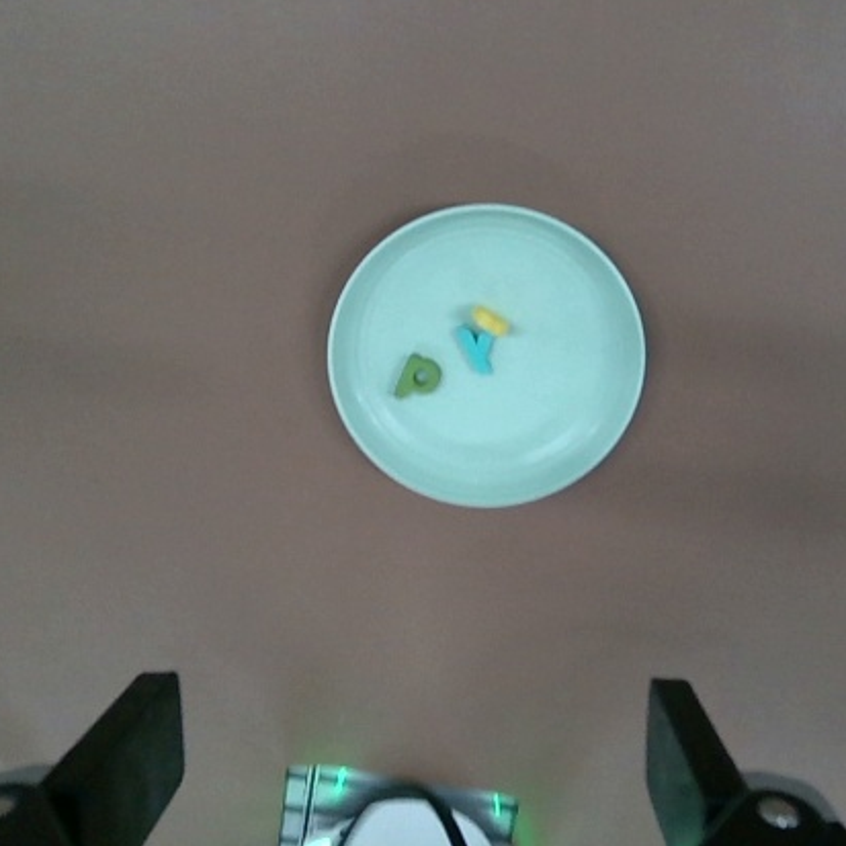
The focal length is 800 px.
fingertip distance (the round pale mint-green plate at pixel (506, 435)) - 14.8 inches
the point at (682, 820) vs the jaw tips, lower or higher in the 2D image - lower
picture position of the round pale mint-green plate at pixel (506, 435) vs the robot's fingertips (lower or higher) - higher
